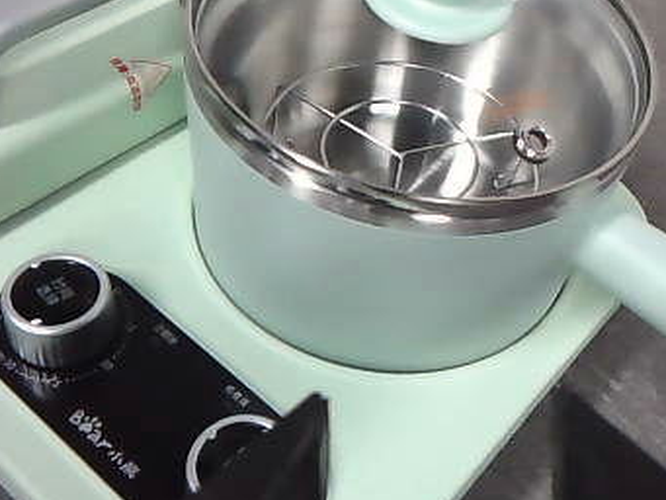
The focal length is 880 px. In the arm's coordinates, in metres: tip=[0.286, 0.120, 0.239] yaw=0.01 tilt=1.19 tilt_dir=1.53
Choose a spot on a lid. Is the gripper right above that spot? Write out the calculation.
Lid: at (422, 36)
Going straight down, the gripper lands: below the image
Gap right in the image ≈ 0.000 m
Gap up in the image ≈ 0.164 m
Image right, in the arm's axes = (cos(yaw), sin(yaw)) = (cos(0.01), sin(0.01)) = (1.000, 0.010)
Image up, in the arm's axes = (-sin(yaw), cos(yaw)) = (-0.010, 1.000)
Move = gap right × image right + gap up × image up = 0.000 × (1.000, 0.010) + 0.164 × (-0.010, 1.000) = (-0.002, 0.164) m
New position = tip + move = (0.286, 0.120) + (-0.002, 0.164) = (0.284, 0.284) m
Length of the move = √((-0.002)² + 0.164²) = 0.164 m
Lined up (within 0.02 m)? 0.164 ≥ 0.02, so no
